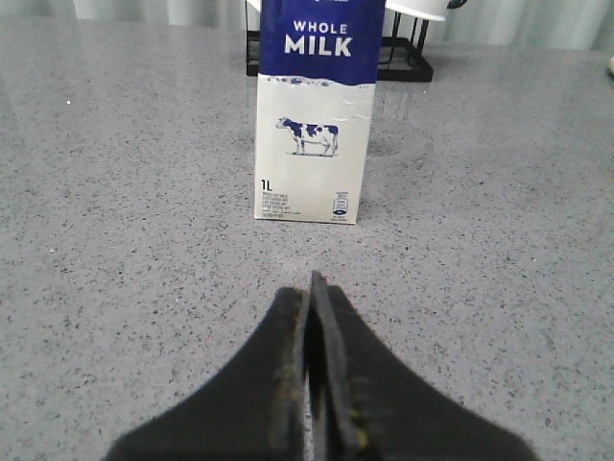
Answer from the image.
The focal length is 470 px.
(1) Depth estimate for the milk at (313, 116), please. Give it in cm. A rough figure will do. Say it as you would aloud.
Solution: Twenty-nine centimetres
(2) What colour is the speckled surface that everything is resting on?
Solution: The speckled surface is grey.
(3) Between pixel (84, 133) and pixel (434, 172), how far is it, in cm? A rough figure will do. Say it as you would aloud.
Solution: Thirty-one centimetres
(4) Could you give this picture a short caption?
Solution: A carton of whole milk stands on a speckled countertop in front of a gripper.
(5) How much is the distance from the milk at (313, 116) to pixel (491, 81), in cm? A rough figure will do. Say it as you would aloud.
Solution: Forty centimetres
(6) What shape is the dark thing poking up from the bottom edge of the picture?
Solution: Tapered to a narrow point
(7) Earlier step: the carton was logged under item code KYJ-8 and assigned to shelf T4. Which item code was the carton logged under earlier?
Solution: KYJ-8
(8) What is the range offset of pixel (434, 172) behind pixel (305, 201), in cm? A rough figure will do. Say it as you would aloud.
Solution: Eight centimetres
